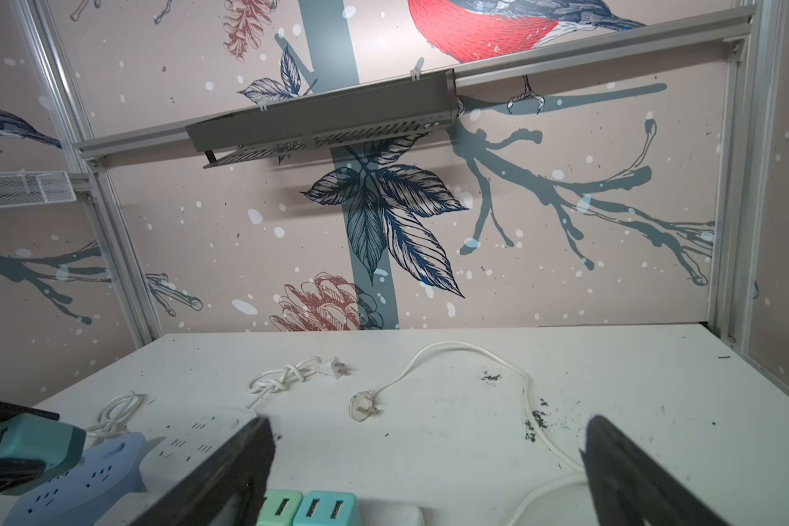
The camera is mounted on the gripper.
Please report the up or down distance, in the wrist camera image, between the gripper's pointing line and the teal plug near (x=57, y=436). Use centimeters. Down 11.7 centimeters
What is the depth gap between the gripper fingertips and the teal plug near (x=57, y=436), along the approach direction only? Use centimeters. 8.1 centimeters
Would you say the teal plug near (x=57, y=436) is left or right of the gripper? Left
